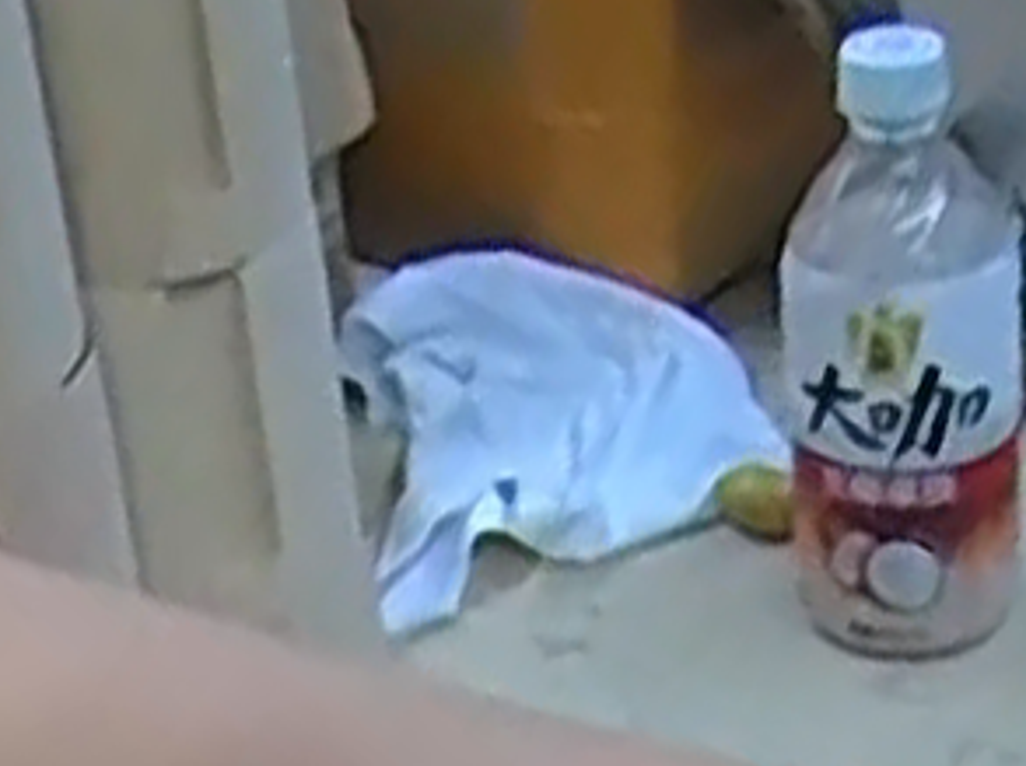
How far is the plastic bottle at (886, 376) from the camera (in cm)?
72.5
